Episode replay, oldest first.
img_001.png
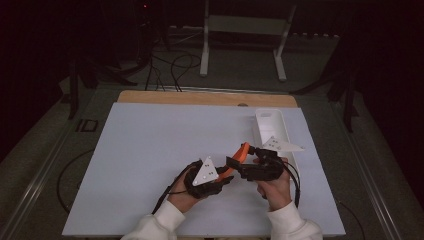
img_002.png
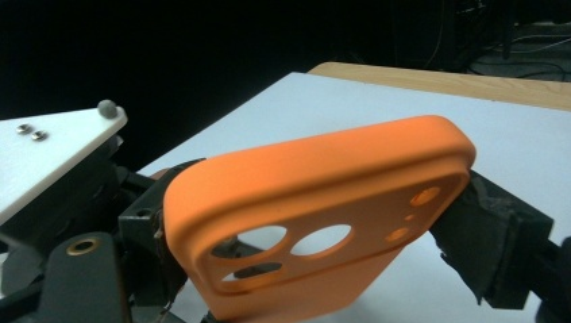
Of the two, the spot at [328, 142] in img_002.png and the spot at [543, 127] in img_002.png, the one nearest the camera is the spot at [328, 142] in img_002.png.
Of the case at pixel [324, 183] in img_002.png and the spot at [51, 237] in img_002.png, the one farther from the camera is the spot at [51, 237] in img_002.png.
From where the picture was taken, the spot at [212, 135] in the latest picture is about 20.9 in away.
